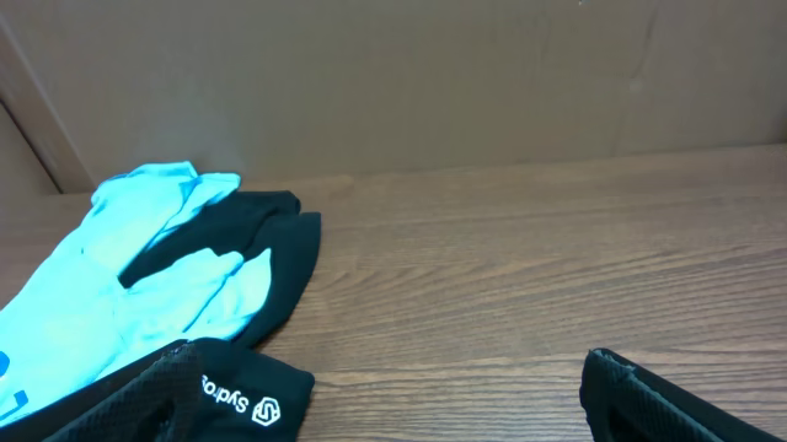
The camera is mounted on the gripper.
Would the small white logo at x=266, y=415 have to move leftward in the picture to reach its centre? No
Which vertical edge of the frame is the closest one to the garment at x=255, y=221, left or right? Left
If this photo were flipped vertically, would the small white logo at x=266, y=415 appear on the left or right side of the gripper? Left
